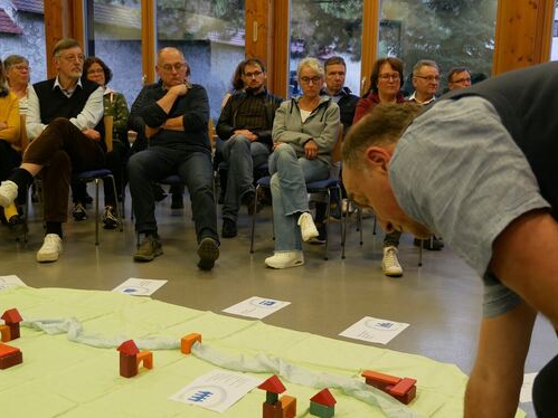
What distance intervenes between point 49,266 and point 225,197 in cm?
132

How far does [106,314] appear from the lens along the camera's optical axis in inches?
100

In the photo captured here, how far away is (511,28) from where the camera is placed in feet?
15.7

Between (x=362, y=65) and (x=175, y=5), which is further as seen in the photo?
(x=175, y=5)

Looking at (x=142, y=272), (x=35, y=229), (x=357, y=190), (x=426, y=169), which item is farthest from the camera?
(x=35, y=229)

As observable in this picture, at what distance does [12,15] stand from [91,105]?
4260mm

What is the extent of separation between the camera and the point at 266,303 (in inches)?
109

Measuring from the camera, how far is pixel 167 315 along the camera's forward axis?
8.38 feet

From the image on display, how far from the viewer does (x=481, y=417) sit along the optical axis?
108 cm

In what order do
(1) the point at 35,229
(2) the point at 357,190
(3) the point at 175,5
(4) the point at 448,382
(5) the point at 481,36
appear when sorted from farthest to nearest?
1. (3) the point at 175,5
2. (5) the point at 481,36
3. (1) the point at 35,229
4. (4) the point at 448,382
5. (2) the point at 357,190

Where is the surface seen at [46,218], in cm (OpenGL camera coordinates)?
(-133, -5, -366)

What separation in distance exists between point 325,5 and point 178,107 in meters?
2.47

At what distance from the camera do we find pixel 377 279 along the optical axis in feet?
10.6

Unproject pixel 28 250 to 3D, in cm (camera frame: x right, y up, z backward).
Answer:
(-145, -24, -369)

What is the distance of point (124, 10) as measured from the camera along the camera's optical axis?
22.4 feet

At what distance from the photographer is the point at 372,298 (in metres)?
2.90

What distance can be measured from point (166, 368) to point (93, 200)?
365cm

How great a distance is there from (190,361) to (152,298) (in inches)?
30.8

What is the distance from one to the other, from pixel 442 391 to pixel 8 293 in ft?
6.28

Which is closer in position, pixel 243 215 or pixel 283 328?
pixel 283 328

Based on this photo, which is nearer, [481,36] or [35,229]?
[35,229]

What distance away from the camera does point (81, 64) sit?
4.07m

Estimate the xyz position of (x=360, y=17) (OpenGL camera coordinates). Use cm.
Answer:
(71, 168, -562)
